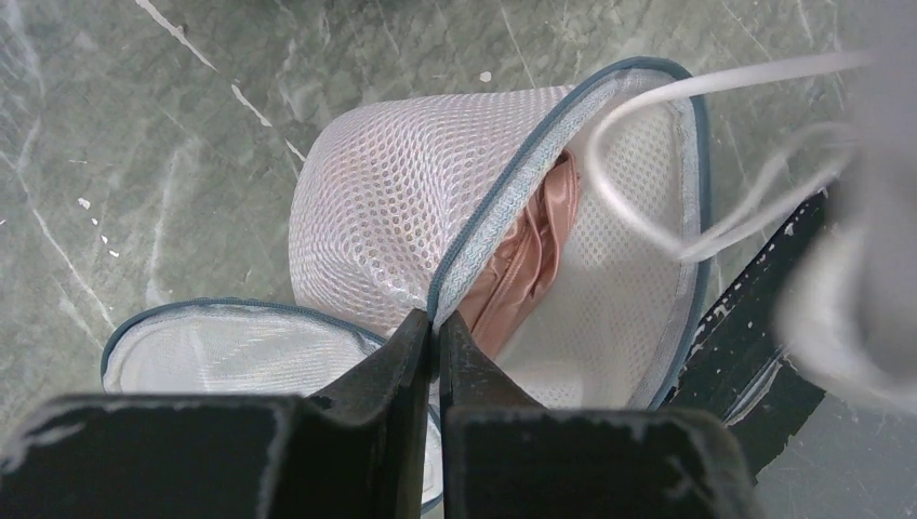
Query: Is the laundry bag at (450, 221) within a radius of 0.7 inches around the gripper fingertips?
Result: No.
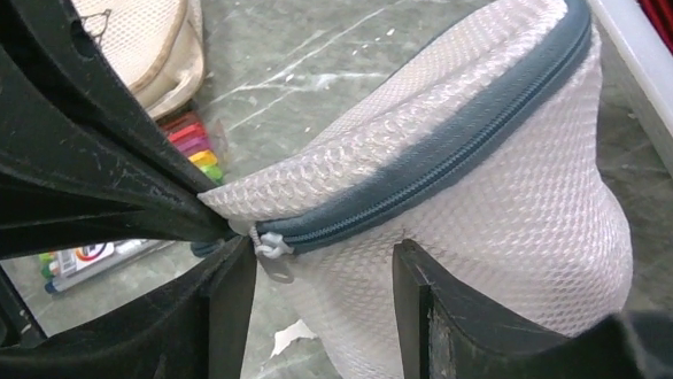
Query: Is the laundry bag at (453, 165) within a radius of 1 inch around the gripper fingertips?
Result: No.
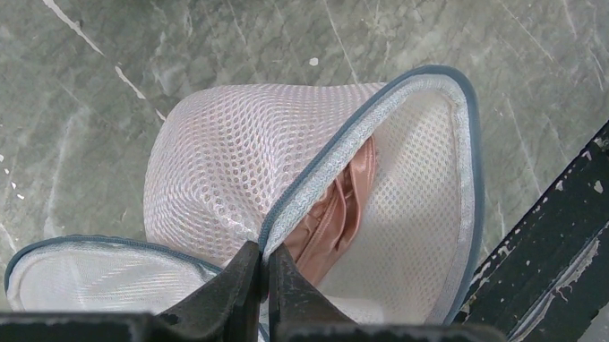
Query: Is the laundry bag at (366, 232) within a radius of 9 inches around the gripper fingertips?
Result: Yes.
